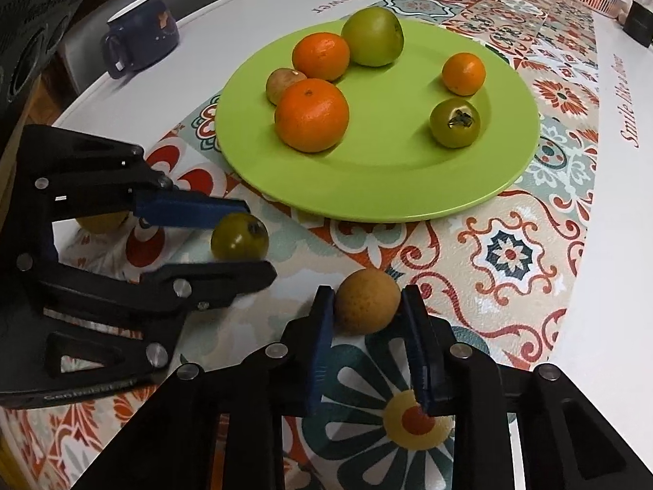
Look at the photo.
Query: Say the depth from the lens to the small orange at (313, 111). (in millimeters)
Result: 143 millimeters
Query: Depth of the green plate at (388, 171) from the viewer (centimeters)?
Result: 15.6 centimeters
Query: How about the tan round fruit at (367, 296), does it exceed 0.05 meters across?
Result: nope
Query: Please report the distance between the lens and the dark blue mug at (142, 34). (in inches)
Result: 9.0 inches
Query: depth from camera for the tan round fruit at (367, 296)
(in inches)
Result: 4.2 inches
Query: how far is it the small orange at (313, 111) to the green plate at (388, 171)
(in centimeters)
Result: 5.0 centimeters
